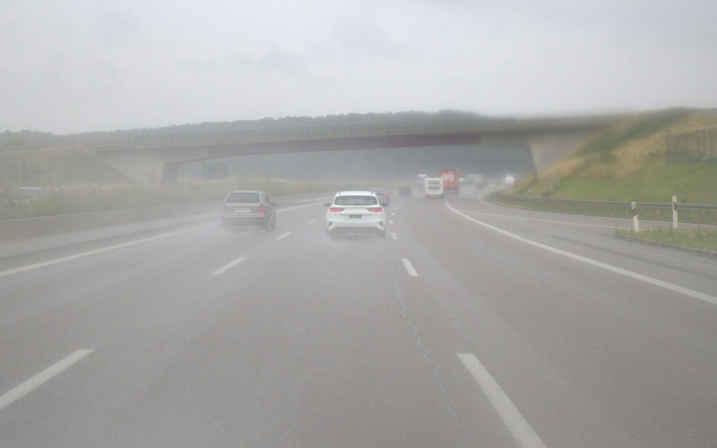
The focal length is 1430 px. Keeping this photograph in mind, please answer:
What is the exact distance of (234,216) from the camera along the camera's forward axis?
157 ft

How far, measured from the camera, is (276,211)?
47696 mm

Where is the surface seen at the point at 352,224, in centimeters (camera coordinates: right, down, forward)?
(-17, 1, 4091)

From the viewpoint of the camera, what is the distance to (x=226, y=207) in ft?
156

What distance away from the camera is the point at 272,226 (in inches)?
1881

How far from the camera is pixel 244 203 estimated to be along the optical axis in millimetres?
47658

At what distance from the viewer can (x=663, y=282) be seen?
2364 centimetres

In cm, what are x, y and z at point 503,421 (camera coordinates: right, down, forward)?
(95, 128, 935)

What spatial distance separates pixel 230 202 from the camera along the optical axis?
4756 centimetres

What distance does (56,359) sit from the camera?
12.7 metres

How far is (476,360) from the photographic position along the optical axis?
12.9 m

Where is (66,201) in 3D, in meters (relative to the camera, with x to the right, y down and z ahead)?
(-7.63, -0.58, 37.46)
